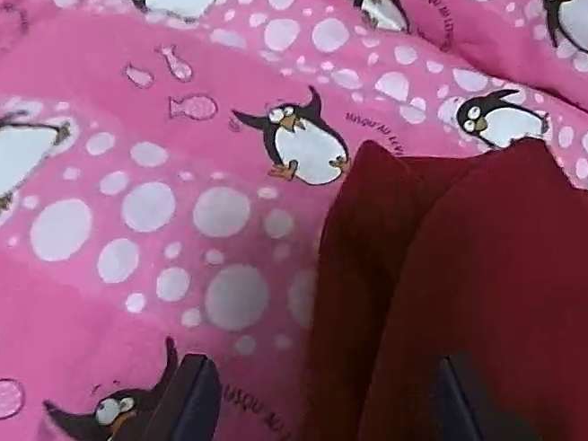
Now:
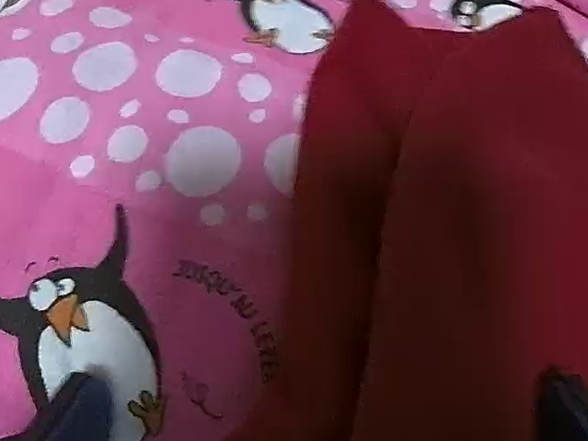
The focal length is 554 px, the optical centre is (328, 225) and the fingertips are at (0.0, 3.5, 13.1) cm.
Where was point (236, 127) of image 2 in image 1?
[263, 264]
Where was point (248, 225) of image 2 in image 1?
[275, 355]
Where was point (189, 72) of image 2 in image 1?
[222, 210]
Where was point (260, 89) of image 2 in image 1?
[284, 224]
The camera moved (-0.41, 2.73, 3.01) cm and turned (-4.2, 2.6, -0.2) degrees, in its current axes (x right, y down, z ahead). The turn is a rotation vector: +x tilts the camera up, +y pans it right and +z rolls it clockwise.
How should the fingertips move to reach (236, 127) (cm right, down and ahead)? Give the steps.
In image 1: (263, 264)
Lens distortion: small
Without the rotation = (263, 264) rotated by (4.2, -2.6, 0.2) degrees = (237, 223)
Disparity in y = 223 - 127 = 96 px
Pixels from centre = 223 - 225 = -2 px
Depth = (focal length × move down - pixels from centre × move ahead) / disparity = (554 × 2.73 - (-2) × 3.01) / 96 = (1512.42 - (-6.02)) / 96 = 1518.44 / 96 = 15.8 cm
Right of the camera = (x - centre x) × depth / focal length = (236 - 328) × 15.8 / 554 = -2.6 cm
Down from the camera = (y - centre y) × depth / focal length = (127 - 225) × 15.8 / 554 = -2.8 cm
Offset = (right, down, depth) - fingertips = (-2.6, -2.8, 15.8) - (0.0, 3.5, 13.1) = (-2.6, -6.3, 2.7) cm
Would the fingertips close on that exact spot? no
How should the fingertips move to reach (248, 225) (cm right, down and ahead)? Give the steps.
In image 1: (275, 355)
Lens distortion: small
Without the rotation = (275, 355) rotated by (4.2, -2.6, 0.2) degrees = (250, 313)
Disparity in y = 313 - 225 = 88 px
Pixels from centre = 313 - 225 = 88 px
Depth = (focal length × move down - pixels from centre × move ahead) / disparity = (554 × 2.73 - 88 × 3.01) / 88 = (1512.42 - 264.88) / 88 = 1247.54 / 88 = 14.2 cm
Right of the camera = (x - centre x) × depth / focal length = (248 - 328) × 14.2 / 554 = -2.1 cm
Down from the camera = (y - centre y) × depth / focal length = (225 - 225) × 14.2 / 554 = 0.0 cm
Offset = (right, down, depth) - fingertips = (-2.1, 0.0, 14.2) - (0.0, 3.5, 13.1) = (-2.1, -3.5, 1.1) cm
Would the fingertips close on that exact spot? no
